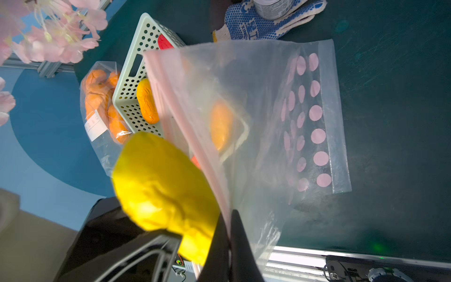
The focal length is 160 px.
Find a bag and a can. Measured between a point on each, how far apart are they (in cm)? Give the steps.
Bag: pixel (108, 132), depth ≈ 47.8 cm
Can: pixel (271, 9), depth ≈ 27.0 cm
Gap in the image plane ≈ 47.5 cm
Depth gap = 47.8 − 27.0 = 20.8 cm
Distance = √(gap in the image plane² + depth gap²) = √(47.5² + 20.8²) = 51.9 cm
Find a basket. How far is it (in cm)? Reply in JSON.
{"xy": [149, 28], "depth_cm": 36.8}
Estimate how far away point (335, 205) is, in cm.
32.0
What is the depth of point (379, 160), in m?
0.276
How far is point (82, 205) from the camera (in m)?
0.633
